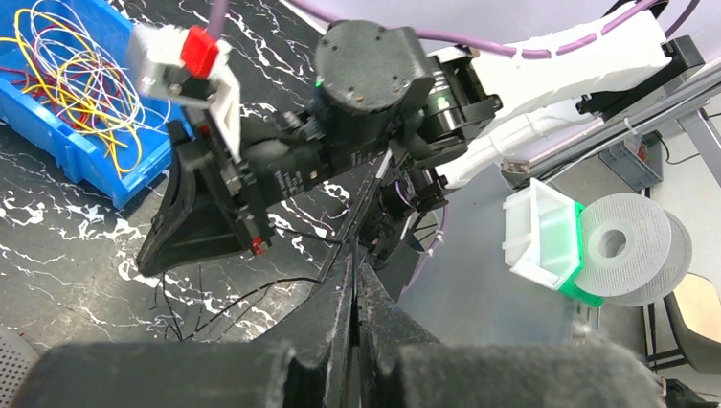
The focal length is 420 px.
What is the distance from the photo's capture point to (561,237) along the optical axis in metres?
0.81

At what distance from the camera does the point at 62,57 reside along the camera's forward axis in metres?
0.48

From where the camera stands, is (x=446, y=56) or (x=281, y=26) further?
(x=281, y=26)

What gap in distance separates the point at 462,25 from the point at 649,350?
2.28m

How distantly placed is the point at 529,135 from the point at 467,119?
9.97 inches

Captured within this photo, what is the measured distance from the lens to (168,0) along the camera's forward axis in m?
0.63

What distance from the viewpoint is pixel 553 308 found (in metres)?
0.81

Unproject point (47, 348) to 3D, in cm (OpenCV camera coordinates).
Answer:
(-31.5, 14.5, 40.8)

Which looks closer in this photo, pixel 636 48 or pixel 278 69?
pixel 636 48

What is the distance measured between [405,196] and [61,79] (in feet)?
1.52

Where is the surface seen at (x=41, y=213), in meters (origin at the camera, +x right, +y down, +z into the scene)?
(-0.350, 0.010, 0.448)

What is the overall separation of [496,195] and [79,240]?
71.2cm

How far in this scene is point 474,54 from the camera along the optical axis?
0.33 m

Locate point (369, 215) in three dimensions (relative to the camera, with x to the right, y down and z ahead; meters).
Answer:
(0.014, 0.019, 0.658)

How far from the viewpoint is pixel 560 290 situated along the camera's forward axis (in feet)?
2.62

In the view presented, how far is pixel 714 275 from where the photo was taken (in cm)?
210.7

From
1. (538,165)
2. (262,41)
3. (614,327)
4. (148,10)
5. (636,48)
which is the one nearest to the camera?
(636,48)

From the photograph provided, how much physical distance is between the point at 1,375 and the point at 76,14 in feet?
1.27

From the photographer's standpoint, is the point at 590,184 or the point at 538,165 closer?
the point at 538,165

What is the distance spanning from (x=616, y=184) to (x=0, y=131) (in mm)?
3047

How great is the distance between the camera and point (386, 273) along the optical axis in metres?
0.65

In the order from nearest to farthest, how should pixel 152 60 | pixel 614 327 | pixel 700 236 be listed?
pixel 152 60
pixel 614 327
pixel 700 236

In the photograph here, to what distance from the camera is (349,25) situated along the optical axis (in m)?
0.23
